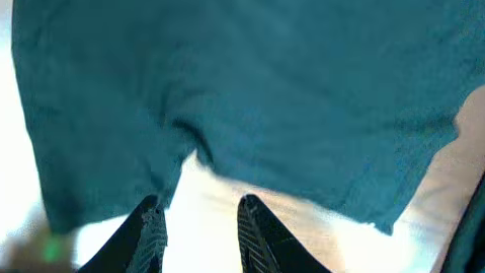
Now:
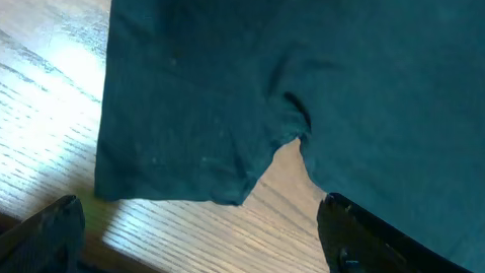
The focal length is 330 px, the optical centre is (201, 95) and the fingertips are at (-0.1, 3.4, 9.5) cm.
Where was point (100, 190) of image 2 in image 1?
[55, 229]
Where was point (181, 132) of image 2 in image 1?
[104, 170]
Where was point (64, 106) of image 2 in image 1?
[7, 179]
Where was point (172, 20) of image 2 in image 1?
[70, 93]
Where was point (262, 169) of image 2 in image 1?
[176, 179]
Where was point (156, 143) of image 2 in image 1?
[88, 184]
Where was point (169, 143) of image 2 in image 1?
[97, 180]
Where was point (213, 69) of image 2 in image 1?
[112, 119]
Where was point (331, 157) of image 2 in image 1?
[227, 153]
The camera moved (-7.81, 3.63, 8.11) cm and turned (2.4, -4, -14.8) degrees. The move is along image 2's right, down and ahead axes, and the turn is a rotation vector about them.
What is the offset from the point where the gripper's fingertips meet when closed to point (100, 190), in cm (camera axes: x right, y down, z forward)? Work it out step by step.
Match in image 1: (55, 229)
Lens distortion: small
Corrected for the turn = (55, 229) rotated by (-2.4, 4, 14.8) degrees = (49, 202)
Disparity in x = 49 - 100 = -51 px
Pixels from centre = 49 - 201 = -152 px
Depth = (focal length * move right - pixels from centre * move ahead) / disparity = (330 * (-7.81) - (-152) * 8.11) / (-51) = (-2577.3 - (-1232.72)) / (-51) = -1344.58 / (-51) = 26.4 cm
Right of the camera = (x - centre x) * depth / focal length = (100 - 201) * 26.4 / 330 = -8.1 cm
Down from the camera = (y - centre y) * depth / focal length = (190 - 95) * 26.4 / 330 = 7.6 cm
From the fingertips = (right, down, depth) - fingertips = (-8.1, 7.6, 26.4) - (-0.1, 3.4, 9.5) = (-8.0, 4.2, 16.9) cm
Between the fingers? no
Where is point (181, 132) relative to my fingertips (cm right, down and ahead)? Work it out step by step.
Match in image 1: (104, 170)
Lens distortion: small
Corrected for the turn = (104, 170) rotated by (-2.4, 4, 14.8) degrees = (110, 159)
Disparity in x = 110 - 181 = -71 px
Pixels from centre = 110 - 201 = -91 px
Depth = (focal length * move right - pixels from centre * move ahead) / disparity = (330 * (-7.81) - (-91) * 8.11) / (-71) = (-2577.3 - (-738.01)) / (-71) = -1839.29 / (-71) = 25.9 cm
Right of the camera = (x - centre x) * depth / focal length = (181 - 201) * 25.9 / 330 = -1.6 cm
Down from the camera = (y - centre y) * depth / focal length = (132 - 95) * 25.9 / 330 = 2.9 cm
From the fingertips = (right, down, depth) - fingertips = (-1.6, 2.9, 25.9) - (-0.1, 3.4, 9.5) = (-1.5, -0.5, 16.4) cm
Between the fingers? no
